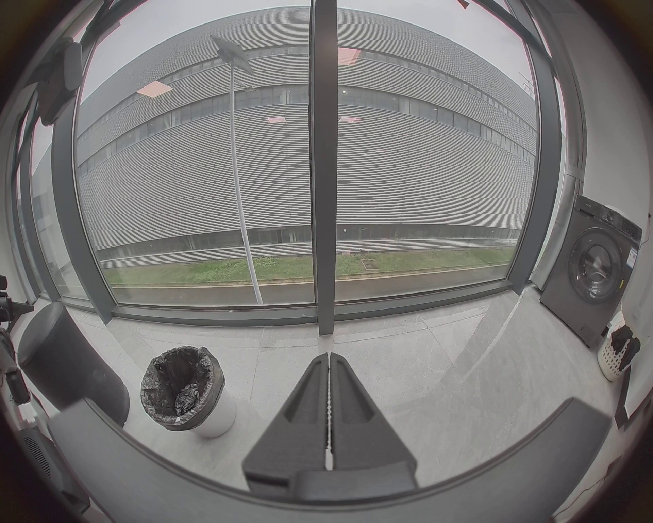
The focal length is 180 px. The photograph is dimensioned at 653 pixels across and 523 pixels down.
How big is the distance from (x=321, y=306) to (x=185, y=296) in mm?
741

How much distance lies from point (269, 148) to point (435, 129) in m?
0.68

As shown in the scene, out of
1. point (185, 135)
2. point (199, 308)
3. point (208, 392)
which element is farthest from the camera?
point (199, 308)

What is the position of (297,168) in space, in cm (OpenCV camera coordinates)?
(-10.4, -35.0, 60.6)

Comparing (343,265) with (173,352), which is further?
(343,265)

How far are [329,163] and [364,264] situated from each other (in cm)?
48.7

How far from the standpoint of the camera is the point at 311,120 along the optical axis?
0.50m

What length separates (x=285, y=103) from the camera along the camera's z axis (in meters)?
0.49

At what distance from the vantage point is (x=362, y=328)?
79.6 centimetres

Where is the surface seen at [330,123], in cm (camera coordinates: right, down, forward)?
(1.5, -37.7, 40.6)

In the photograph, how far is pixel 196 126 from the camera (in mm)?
472

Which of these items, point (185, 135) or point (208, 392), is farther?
point (185, 135)

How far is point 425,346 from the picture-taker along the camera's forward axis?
0.68 m

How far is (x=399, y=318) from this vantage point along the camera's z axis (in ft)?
2.76

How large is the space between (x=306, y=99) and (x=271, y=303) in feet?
2.91

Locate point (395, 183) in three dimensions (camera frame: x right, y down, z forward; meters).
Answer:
(0.287, -0.325, 0.657)

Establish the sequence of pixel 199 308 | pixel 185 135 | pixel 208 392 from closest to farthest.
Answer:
pixel 208 392 → pixel 185 135 → pixel 199 308

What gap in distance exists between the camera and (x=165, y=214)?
0.60 m

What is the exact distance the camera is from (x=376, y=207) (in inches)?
27.43

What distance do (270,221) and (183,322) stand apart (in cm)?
72.0

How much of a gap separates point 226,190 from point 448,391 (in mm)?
1137

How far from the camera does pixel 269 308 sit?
0.85 m

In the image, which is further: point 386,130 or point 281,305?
point 281,305
